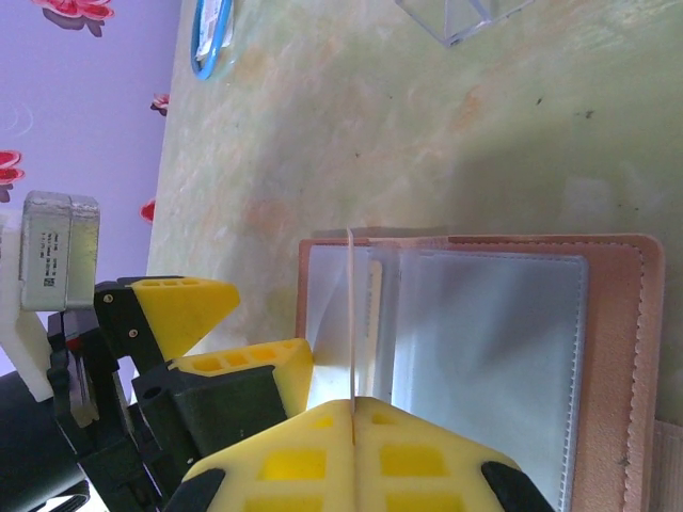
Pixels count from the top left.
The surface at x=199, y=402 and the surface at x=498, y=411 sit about 98 mm from each other.
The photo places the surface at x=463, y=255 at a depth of 136 mm.
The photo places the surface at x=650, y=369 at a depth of 96 mm.
